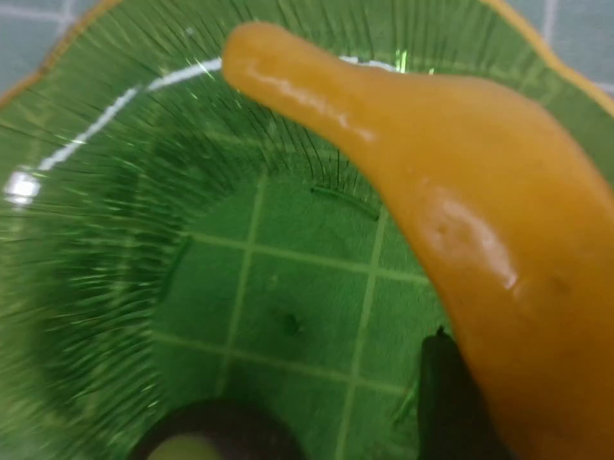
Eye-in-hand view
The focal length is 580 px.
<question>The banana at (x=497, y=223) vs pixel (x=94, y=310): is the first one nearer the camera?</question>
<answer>Yes.</answer>
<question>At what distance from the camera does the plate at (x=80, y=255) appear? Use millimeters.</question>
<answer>Roughly 237 millimeters from the viewpoint.</answer>
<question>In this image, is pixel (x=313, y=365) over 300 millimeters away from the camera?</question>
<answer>No.</answer>
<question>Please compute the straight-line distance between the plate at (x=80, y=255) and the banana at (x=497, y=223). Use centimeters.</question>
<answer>20.0 centimeters</answer>
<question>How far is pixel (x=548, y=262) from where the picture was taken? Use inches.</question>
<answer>I'd say 3.0 inches.</answer>
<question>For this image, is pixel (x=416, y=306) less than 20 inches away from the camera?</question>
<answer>Yes.</answer>
